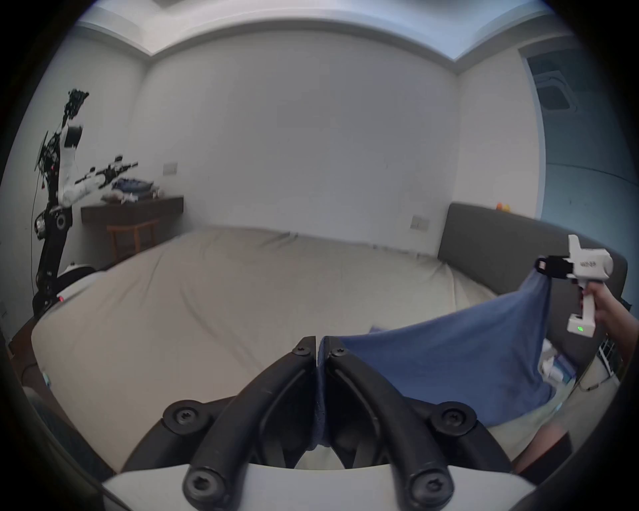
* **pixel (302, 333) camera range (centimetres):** 46.8
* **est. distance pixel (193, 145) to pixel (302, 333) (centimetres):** 163.6
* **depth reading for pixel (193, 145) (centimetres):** 114.9
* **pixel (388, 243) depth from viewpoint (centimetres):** 147.0
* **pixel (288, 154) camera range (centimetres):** 123.1
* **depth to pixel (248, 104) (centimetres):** 107.4
